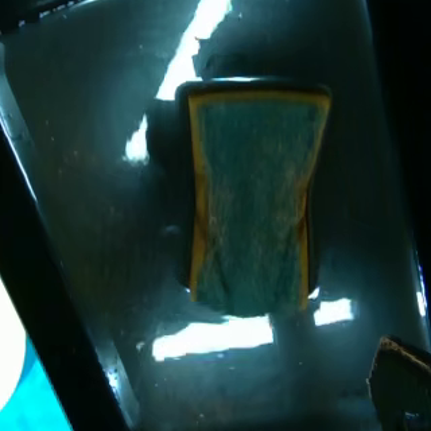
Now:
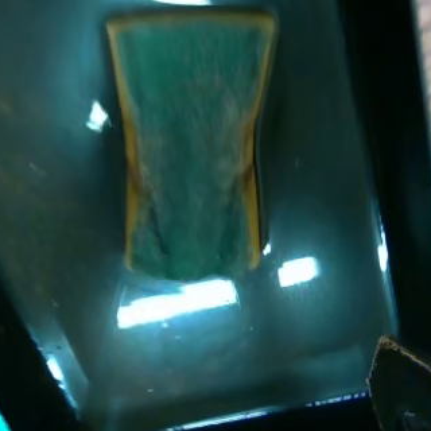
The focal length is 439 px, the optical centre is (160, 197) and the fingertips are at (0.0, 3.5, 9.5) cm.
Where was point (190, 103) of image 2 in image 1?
[256, 166]
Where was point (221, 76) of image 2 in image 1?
[283, 144]
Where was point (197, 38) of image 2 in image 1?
[264, 113]
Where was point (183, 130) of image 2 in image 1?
[248, 187]
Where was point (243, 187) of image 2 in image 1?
[297, 237]
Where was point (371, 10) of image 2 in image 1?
[411, 93]
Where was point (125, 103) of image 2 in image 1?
[199, 163]
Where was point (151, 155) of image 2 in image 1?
[219, 207]
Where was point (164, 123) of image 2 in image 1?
[233, 181]
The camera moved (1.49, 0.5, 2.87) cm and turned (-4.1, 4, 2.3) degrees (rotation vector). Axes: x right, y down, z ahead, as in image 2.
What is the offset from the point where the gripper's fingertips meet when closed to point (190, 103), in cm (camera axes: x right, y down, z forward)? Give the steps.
Match in image 1: (256, 166)
Lens distortion: small
Corrected for the turn = (256, 166) rotated by (4.1, -4, -2.3) degrees = (223, 132)
Disparity in x = 223 - 190 = 33 px
Pixels from centre = 223 - 160 = 63 px
Depth = (focal length * move right - pixels from centre * move ahead) / disparity = (439 * 1.49 - 63 * 2.87) / 33 = (654.11 - 180.81) / 33 = 473.3 / 33 = 14.3 cm
Right of the camera = (x - centre x) * depth / focal length = (190 - 160) * 14.3 / 439 = 1.0 cm
Down from the camera = (y - centre y) * depth / focal length = (103 - 197) * 14.3 / 439 = -3.1 cm
Offset = (right, down, depth) - fingertips = (1.0, -3.1, 14.3) - (0.0, 3.5, 9.5) = (1.0, -6.6, 4.8) cm
Between the fingers? no
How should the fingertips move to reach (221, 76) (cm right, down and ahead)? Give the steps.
Match in image 1: (283, 144)
Lens distortion: small
Corrected for the turn = (283, 144) rotated by (4.1, -4, -2.3) degrees = (249, 109)
Disparity in y = 109 - 76 = 33 px
Pixels from centre = 109 - 197 = -88 px
Depth = (focal length * move down - pixels from centre * move ahead) / disparity = (439 * 0.5 - (-88) * 2.87) / 33 = (219.5 - (-252.56)) / 33 = 472.06 / 33 = 14.3 cm
Right of the camera = (x - centre x) * depth / focal length = (221 - 160) * 14.3 / 439 = 2.0 cm
Down from the camera = (y - centre y) * depth / focal length = (76 - 197) * 14.3 / 439 = -3.9 cm
Offset = (right, down, depth) - fingertips = (2.0, -3.9, 14.3) - (0.0, 3.5, 9.5) = (2.0, -7.4, 4.8) cm
Between the fingers? no
